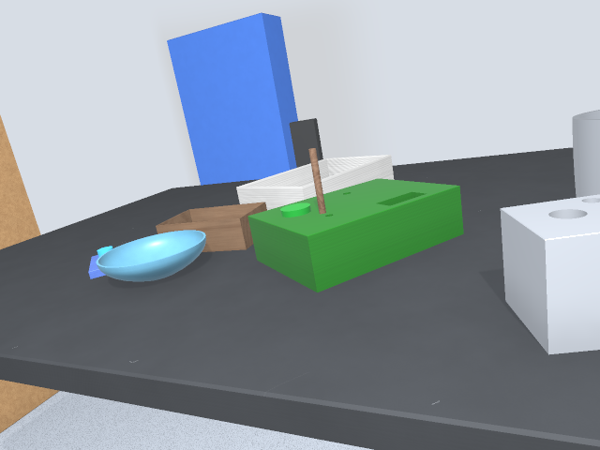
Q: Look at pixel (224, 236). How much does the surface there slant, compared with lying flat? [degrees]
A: ~90 degrees
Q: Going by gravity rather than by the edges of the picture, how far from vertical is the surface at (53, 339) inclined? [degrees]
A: ~90 degrees
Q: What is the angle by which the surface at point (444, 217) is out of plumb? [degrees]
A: ~0 degrees
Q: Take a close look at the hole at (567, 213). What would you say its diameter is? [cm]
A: ~2.1 centimeters
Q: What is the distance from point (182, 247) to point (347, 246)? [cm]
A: ~26.7 centimeters
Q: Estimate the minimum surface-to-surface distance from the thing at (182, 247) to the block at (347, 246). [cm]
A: ~6.1 centimeters
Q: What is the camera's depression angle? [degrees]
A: ~15 degrees
